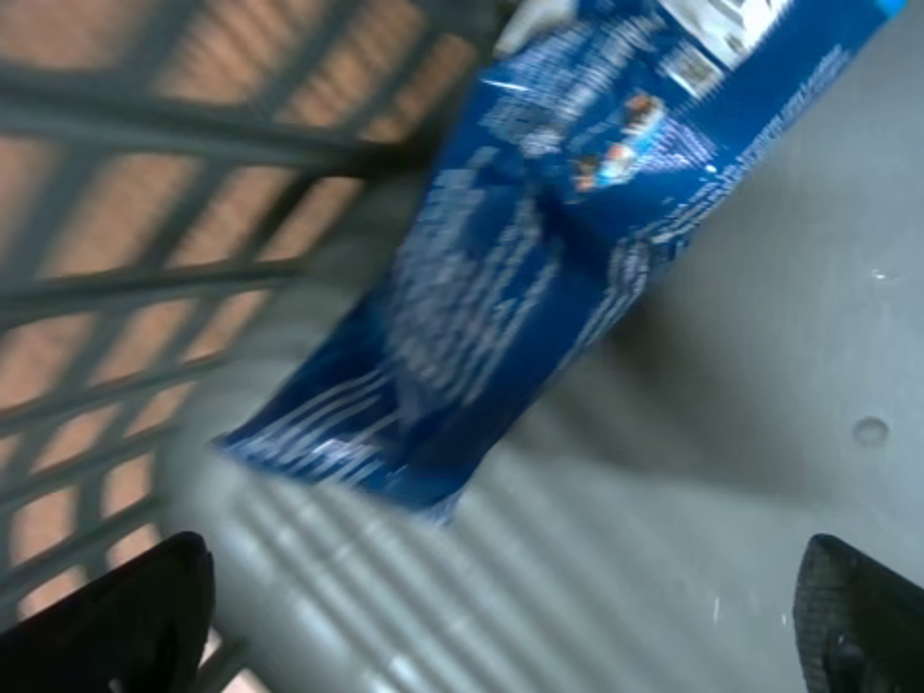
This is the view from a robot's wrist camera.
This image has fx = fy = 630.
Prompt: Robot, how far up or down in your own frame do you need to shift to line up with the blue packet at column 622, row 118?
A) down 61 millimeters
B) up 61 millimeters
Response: B)

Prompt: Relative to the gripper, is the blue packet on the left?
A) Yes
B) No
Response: B)

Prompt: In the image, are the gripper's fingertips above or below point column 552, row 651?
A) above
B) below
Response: A)

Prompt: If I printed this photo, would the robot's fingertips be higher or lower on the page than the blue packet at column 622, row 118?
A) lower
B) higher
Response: A)

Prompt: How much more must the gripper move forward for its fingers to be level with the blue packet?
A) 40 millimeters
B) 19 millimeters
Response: A)

